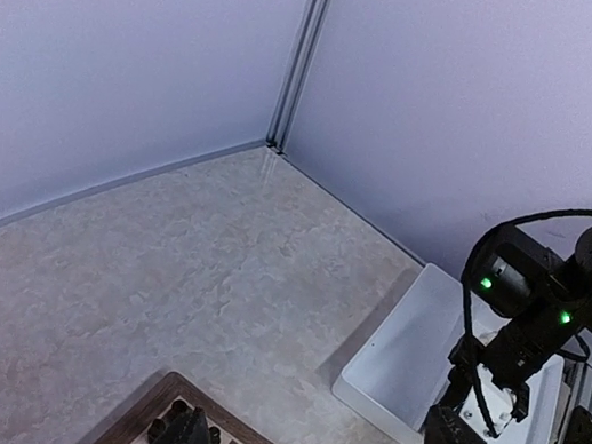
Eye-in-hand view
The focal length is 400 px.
Need depth of the spot at pixel x=234, y=434 from the camera. -> I'd say 12.7 inches.
Depth-wise, the spot at pixel x=164, y=327 or the spot at pixel x=534, y=243: which comes first? -> That would be the spot at pixel x=534, y=243.
The spot at pixel x=408, y=358 and the spot at pixel x=356, y=251: which one is nearer to the camera? -> The spot at pixel x=408, y=358 is nearer.
